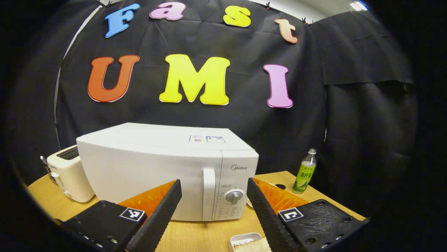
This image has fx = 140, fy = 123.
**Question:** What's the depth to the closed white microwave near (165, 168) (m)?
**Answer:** Approximately 0.236 metres.

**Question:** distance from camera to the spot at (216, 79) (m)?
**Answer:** Approximately 0.685 metres.

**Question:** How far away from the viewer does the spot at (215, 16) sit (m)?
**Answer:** Approximately 0.625 metres.

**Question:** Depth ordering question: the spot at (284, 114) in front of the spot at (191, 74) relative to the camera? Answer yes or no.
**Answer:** No.

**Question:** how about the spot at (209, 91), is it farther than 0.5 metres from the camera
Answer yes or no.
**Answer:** Yes.

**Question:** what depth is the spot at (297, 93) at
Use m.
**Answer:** Approximately 0.788 metres.

